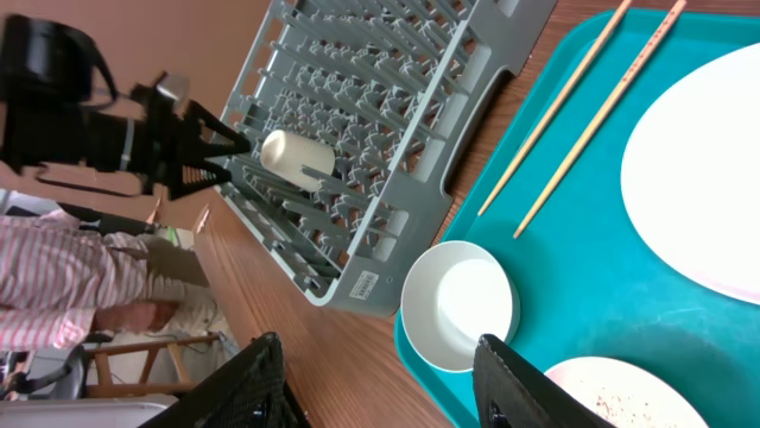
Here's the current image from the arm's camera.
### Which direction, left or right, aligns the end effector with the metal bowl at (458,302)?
Right.

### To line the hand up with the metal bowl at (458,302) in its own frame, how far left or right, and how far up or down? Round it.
Right by 3 inches, then down by 7 inches.

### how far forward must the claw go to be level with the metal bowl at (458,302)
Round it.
10 inches.

